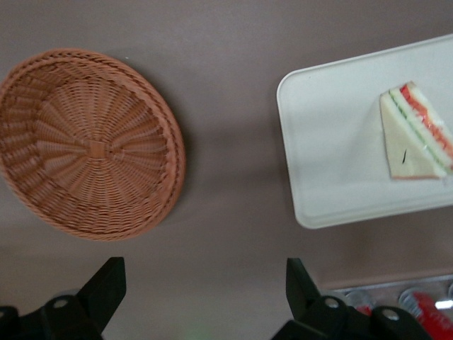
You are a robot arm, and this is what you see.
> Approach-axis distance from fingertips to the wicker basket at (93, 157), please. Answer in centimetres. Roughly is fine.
Close to 30cm.
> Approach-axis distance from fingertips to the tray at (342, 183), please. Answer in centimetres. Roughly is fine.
Close to 30cm.
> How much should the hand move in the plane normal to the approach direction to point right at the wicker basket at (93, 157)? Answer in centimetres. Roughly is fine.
Move 21cm to the left and 3cm up.
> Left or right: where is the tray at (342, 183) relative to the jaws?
right
